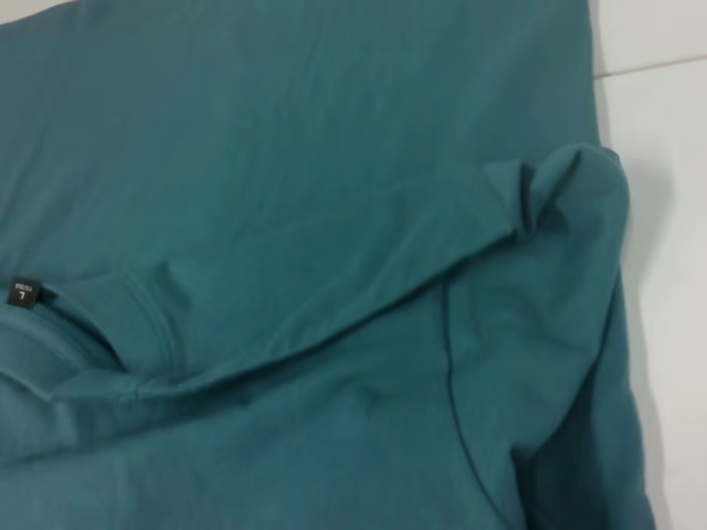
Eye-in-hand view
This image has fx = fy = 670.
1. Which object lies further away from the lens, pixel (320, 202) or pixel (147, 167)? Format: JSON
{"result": "pixel (147, 167)"}
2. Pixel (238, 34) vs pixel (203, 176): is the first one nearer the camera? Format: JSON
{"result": false}
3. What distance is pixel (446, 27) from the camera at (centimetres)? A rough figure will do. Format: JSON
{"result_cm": 35}
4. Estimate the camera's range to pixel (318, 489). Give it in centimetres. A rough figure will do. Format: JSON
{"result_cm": 25}
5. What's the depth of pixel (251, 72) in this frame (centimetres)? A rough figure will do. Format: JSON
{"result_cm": 39}
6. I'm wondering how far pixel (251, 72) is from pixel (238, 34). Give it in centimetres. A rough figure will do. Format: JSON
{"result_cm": 4}
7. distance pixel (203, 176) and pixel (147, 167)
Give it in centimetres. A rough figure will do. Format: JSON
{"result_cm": 4}
